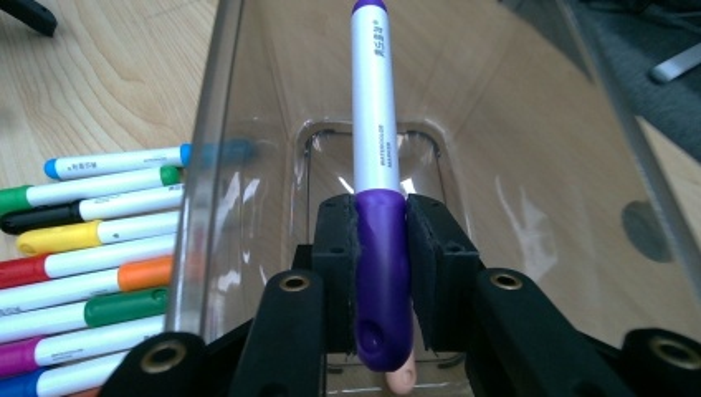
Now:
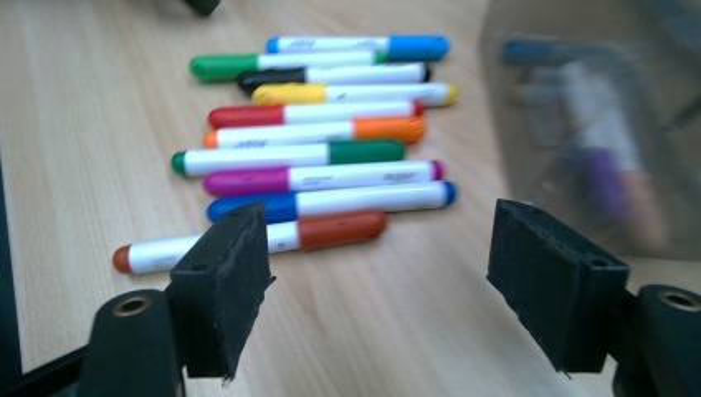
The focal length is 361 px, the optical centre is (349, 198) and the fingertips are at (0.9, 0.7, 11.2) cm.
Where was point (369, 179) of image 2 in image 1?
[127, 343]
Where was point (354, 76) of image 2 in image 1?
[134, 207]
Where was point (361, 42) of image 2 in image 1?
[150, 157]
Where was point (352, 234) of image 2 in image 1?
out of view
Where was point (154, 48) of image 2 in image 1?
out of view
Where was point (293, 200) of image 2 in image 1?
[35, 383]
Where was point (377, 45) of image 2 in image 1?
[168, 160]
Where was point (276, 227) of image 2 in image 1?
out of view
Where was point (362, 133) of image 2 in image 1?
[130, 283]
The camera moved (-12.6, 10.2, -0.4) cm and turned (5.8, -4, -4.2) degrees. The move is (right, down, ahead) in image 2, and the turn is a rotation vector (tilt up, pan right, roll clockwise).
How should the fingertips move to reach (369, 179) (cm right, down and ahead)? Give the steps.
Same point in image 1: (127, 343)
Lens distortion: small
Corrected for the turn = (127, 343) rotated by (-5.8, 4, 4.2) degrees = (140, 364)
Disparity in x = 140 - 369 = -229 px
Pixels from centre = 140 - 349 = -209 px
Depth = (focal length × move right - pixels from centre × move ahead) / disparity = (361 × (-12.6) - (-209) × (-0.4)) / (-229) = (-4548.6 - 83.6) / (-229) = -4632.2 / (-229) = 20.2 cm
Right of the camera = (x - centre x) × depth / focal length = (369 - 349) × 20.2 / 361 = 1.1 cm
Down from the camera = (y - centre y) × depth / focal length = (179 - 198) × 20.2 / 361 = -1.1 cm
Offset = (right, down, depth) - fingertips = (1.1, -1.1, 20.2) - (0.9, 0.7, 11.2) = (0.2, -1.8, 9.0) cm
Between the fingers? no
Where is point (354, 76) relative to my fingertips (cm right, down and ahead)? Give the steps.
Same point in image 1: (134, 207)
Lens distortion: small
Corrected for the turn = (134, 207) rotated by (-5.8, 4, 4.2) degrees = (164, 228)
Disparity in x = 164 - 354 = -190 px
Pixels from centre = 164 - 349 = -185 px
Depth = (focal length × move right - pixels from centre × move ahead) / disparity = (361 × (-12.6) - (-185) × (-0.4)) / (-190) = (-4548.6 - 74) / (-190) = -4622.6 / (-190) = 24.3 cm
Right of the camera = (x - centre x) × depth / focal length = (354 - 349) × 24.3 / 361 = 0.3 cm
Down from the camera = (y - centre y) × depth / focal length = (76 - 198) × 24.3 / 361 = -8.2 cm
Offset = (right, down, depth) - fingertips = (0.3, -8.2, 24.3) - (0.9, 0.7, 11.2) = (-0.6, -8.9, 13.1) cm
Between the fingers? no
